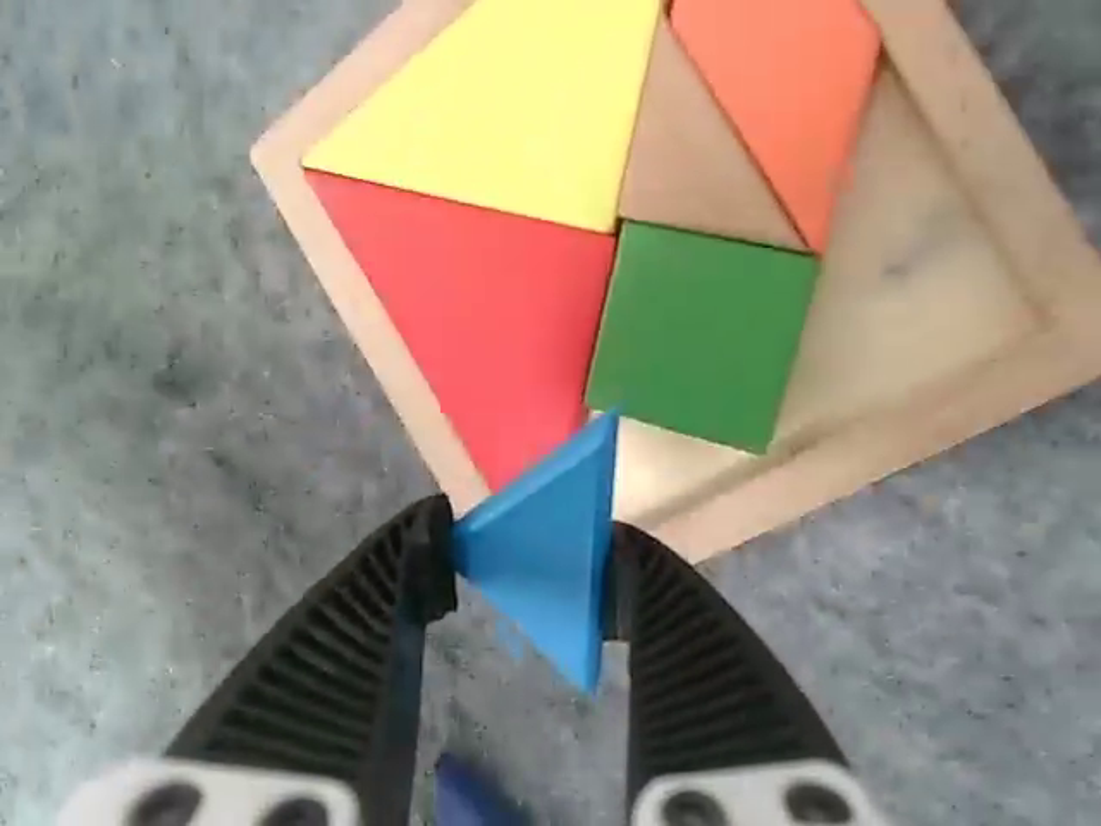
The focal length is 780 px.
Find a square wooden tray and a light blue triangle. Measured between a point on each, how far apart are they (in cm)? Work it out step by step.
Square wooden tray: at (991, 224), depth ≈ 14.6 cm
Light blue triangle: at (547, 556), depth ≈ 12.1 cm
Offset in the image plane ≈ 10.1 cm
Depth offset = 14.6 − 12.1 = 2.5 cm
Straight-line distance = √(offset in the image plane² + depth offset²) = √(10.1² + 2.5²) = 10.4 cm
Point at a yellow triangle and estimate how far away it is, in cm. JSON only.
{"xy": [499, 112], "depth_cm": 16.9}
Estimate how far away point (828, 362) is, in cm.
16.1
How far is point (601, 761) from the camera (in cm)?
19.3
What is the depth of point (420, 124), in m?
0.177
